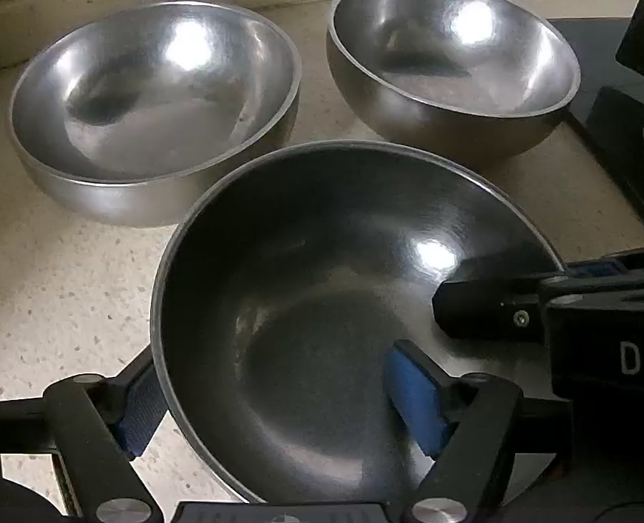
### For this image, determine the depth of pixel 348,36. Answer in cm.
22.0

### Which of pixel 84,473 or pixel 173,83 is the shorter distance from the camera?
pixel 84,473

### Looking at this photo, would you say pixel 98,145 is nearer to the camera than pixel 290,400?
no

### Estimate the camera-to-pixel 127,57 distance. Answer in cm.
20.5

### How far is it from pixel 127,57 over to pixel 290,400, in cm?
15.8

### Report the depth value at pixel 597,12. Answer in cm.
34.6

